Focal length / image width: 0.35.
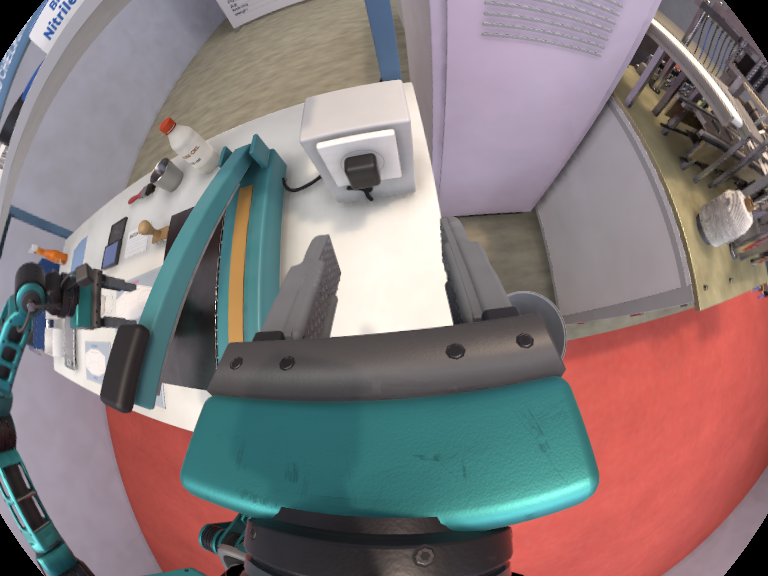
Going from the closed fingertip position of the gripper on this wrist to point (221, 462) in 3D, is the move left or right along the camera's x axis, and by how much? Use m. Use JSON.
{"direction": "left", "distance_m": 0.039}

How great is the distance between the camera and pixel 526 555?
0.83 m

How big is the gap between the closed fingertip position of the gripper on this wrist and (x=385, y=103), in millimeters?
194

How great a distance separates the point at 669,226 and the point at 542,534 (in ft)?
5.29

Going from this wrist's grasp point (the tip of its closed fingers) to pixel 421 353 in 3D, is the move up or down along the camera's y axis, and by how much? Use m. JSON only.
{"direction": "down", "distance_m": 0.039}

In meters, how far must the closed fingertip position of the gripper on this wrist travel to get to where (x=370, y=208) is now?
0.25

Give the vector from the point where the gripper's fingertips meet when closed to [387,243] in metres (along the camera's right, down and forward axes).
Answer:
(0.003, -0.038, 0.216)

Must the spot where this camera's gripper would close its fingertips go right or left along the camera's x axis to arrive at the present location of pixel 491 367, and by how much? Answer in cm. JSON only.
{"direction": "right", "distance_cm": 2.2}

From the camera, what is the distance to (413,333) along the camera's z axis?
68mm

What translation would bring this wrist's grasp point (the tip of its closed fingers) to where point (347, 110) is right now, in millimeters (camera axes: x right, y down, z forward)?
(-41, -168, 93)

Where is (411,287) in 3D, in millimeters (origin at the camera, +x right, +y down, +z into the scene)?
(36, -1, 352)

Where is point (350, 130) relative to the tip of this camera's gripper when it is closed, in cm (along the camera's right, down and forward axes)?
(-3.6, -13.7, 8.9)

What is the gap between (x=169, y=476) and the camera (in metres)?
1.21

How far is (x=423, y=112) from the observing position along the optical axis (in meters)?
0.75

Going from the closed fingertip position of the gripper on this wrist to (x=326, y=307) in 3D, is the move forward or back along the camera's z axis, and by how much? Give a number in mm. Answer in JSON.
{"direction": "back", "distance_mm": 23}

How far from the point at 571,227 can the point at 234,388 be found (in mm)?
1092

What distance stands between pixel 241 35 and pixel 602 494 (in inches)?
236.22

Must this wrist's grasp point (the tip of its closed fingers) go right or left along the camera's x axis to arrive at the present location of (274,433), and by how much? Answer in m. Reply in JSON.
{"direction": "left", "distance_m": 0.026}

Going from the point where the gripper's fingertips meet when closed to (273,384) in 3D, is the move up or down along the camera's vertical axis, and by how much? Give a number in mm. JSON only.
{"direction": "down", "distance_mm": 48}

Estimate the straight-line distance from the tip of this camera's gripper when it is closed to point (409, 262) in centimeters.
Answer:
21.0
